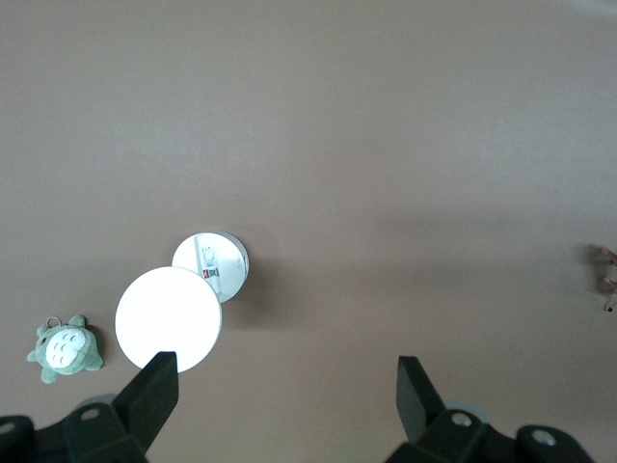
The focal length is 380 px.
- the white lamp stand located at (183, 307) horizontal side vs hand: Left
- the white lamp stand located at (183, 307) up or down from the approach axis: Down
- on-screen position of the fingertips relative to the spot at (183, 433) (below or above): Above
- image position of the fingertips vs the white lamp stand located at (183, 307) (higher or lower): Lower
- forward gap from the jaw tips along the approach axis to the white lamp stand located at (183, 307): 25.5cm
